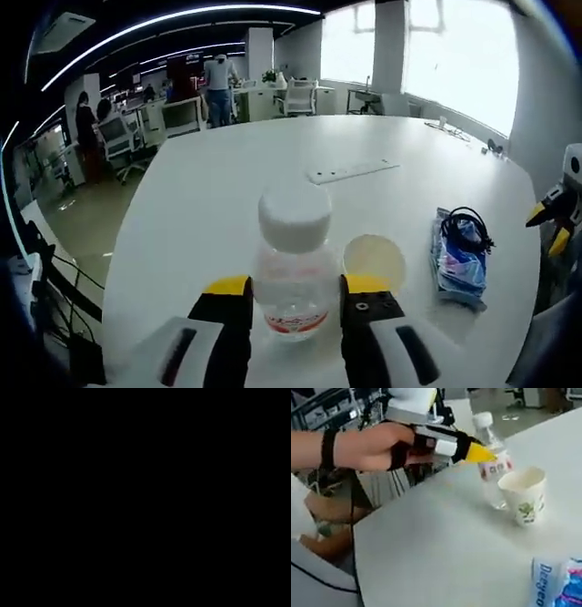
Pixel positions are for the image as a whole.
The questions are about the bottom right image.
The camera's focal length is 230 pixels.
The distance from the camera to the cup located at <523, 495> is 12.1 inches.
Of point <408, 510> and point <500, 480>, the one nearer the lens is point <500, 480>.
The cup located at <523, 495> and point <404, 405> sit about 8.4 inches from each other.
